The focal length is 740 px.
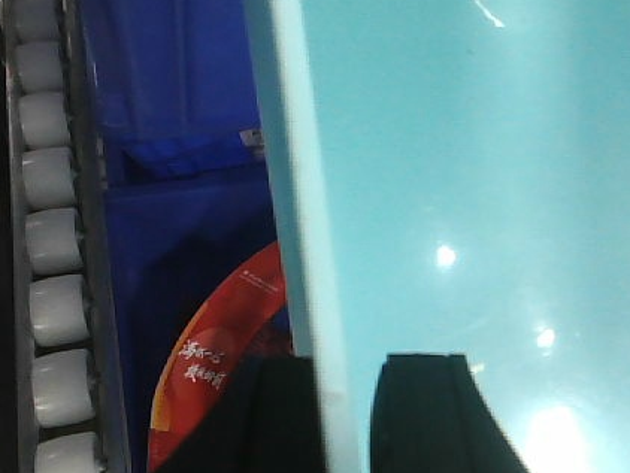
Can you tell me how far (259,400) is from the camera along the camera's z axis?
9.9 cm

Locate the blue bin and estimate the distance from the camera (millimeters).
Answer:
[553,169], 214 millimeters

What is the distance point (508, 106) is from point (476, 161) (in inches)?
0.78

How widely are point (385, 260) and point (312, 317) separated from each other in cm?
9.5

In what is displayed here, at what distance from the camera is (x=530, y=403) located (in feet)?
0.669

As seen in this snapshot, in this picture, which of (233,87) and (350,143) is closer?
(350,143)

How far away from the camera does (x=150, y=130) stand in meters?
0.421

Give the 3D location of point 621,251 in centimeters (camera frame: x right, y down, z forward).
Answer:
(9.0, 0.4, 21.4)

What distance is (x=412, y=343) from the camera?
201 millimetres

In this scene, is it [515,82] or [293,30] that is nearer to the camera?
[293,30]

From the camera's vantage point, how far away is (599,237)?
0.699 ft

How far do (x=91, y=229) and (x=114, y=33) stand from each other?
107 mm

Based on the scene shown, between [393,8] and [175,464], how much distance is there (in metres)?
0.167

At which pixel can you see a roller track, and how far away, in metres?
(52, 320), 0.372 metres

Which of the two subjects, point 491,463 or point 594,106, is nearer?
point 491,463

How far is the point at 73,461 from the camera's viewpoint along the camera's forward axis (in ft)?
1.124

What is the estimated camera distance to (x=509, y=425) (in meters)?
0.202

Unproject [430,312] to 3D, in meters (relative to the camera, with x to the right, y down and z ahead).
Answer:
(0.032, 0.021, 0.204)

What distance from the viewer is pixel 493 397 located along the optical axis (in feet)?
0.662
